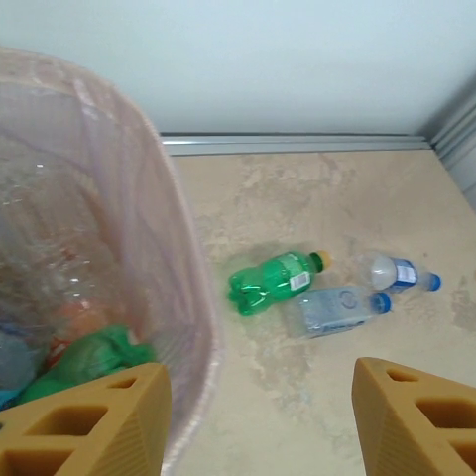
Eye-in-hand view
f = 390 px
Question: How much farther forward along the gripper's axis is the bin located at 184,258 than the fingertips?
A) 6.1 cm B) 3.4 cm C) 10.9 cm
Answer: C

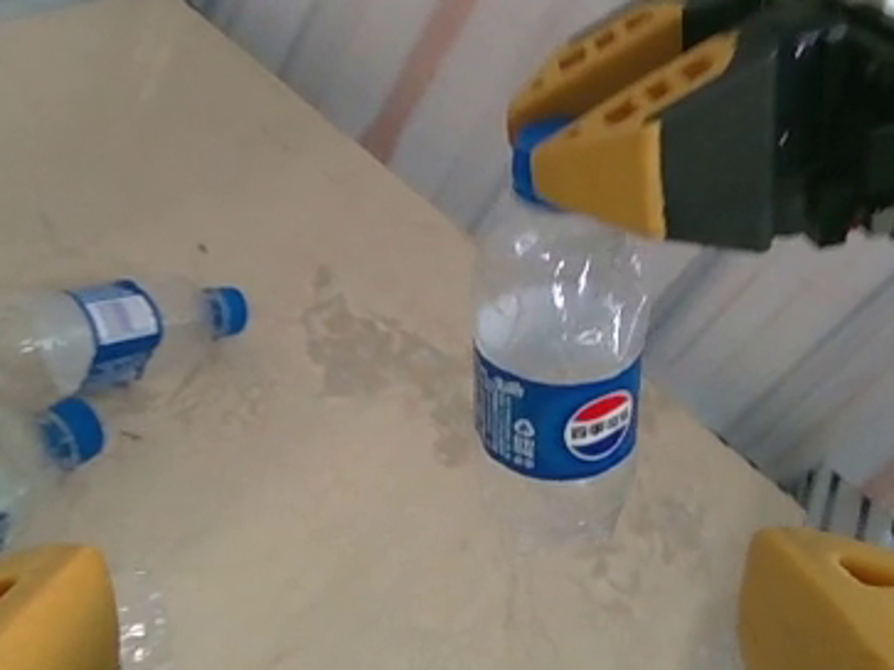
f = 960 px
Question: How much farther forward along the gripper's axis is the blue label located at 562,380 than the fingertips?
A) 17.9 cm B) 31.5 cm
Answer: A

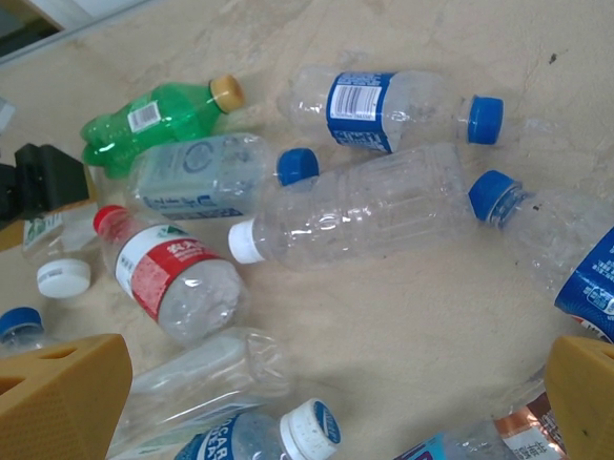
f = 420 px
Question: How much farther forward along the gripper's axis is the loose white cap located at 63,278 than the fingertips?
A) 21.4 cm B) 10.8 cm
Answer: A

